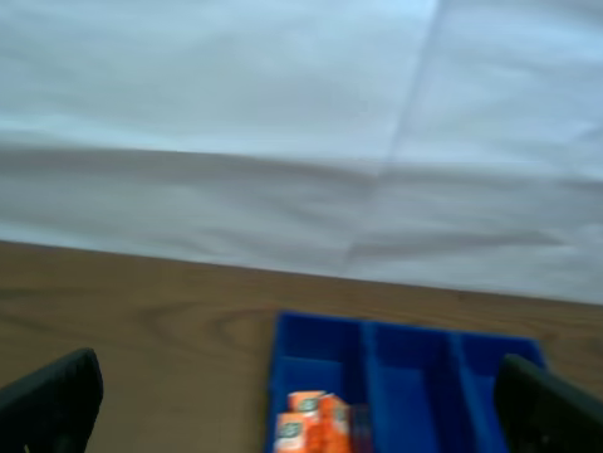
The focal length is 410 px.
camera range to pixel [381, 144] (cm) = 43.9
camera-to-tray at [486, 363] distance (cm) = 49.4
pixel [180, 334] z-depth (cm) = 48.7
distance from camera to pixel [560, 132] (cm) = 44.1
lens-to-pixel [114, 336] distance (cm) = 46.8
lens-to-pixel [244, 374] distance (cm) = 46.6
